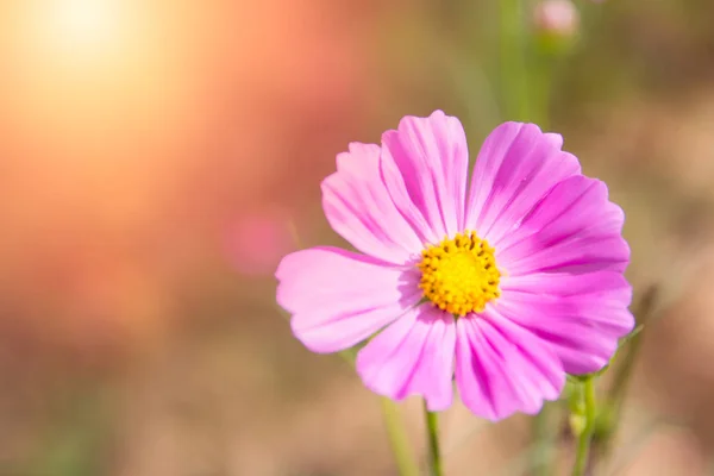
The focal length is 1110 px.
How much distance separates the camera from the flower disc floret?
21.5 cm

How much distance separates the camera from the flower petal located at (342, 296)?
21.1 cm

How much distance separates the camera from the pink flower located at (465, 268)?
21.9 cm

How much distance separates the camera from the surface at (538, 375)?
19.6 cm

